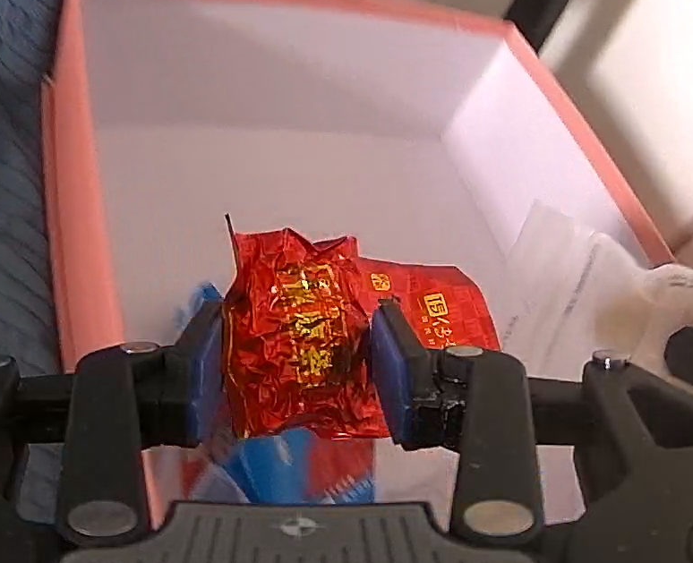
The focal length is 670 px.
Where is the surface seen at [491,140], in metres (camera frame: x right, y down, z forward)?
(0.106, -0.100, 0.471)

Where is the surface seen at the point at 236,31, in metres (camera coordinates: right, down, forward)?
(-0.063, -0.142, 0.360)

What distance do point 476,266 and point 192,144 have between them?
0.21 meters

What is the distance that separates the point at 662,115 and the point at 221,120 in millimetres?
355

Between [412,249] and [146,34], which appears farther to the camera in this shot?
[412,249]

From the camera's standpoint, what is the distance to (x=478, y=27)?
0.43 metres

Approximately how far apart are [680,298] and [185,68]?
29.5 cm

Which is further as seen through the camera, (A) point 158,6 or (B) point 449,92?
(B) point 449,92

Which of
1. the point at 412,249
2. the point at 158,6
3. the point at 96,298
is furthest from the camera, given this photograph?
the point at 412,249

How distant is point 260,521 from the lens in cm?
6.5

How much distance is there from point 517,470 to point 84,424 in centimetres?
5.4

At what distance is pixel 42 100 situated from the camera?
13.89 inches

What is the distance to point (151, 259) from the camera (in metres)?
0.36

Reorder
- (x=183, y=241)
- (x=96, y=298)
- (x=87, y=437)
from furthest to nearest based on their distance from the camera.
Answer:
(x=183, y=241)
(x=96, y=298)
(x=87, y=437)

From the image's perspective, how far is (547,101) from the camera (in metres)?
0.42

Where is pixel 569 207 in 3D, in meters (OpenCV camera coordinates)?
(0.144, -0.044, 0.413)

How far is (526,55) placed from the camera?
0.43 m

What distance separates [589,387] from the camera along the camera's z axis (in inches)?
3.87

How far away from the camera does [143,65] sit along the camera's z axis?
13.98 inches

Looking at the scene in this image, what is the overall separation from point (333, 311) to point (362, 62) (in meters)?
0.30

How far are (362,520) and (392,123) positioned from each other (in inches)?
17.34

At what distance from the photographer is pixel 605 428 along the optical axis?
0.09 meters
